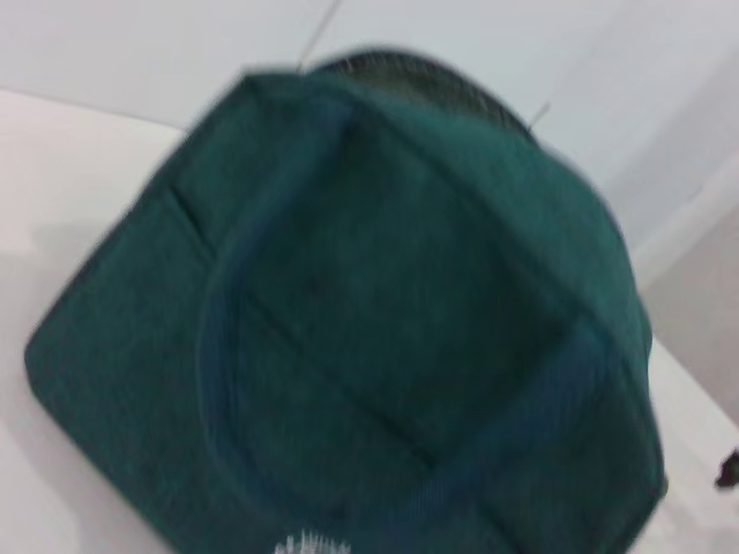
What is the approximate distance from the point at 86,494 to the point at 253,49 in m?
0.361

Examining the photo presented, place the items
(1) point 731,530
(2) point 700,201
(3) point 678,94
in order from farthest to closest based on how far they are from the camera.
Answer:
(2) point 700,201
(3) point 678,94
(1) point 731,530

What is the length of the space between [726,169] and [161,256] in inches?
53.75

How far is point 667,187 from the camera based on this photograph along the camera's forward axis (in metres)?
1.268

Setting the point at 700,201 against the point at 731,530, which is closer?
the point at 731,530

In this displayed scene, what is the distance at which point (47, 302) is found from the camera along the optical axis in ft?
1.145

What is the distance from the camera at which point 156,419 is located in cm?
27.2

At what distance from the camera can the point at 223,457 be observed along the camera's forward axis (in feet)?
0.850

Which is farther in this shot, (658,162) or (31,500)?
(658,162)

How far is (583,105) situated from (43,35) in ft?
2.147

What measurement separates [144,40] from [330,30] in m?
0.151

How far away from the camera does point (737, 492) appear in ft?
2.459

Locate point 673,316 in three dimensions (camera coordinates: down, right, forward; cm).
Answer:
(8.2, 70.0, 159.5)

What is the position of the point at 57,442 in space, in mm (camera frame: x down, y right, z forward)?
(67, -126, 295)

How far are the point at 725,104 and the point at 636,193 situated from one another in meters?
0.188

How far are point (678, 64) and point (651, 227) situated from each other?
0.516 meters

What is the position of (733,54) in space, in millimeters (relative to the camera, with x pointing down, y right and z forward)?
(-317, 521, 995)

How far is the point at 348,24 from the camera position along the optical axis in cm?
56.6

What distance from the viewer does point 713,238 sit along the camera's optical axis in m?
1.546

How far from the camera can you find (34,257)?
1.197ft

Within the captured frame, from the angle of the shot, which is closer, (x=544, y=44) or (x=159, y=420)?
(x=159, y=420)

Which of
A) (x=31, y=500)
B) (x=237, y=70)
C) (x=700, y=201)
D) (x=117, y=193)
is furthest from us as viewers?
(x=700, y=201)

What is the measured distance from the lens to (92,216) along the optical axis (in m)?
0.418
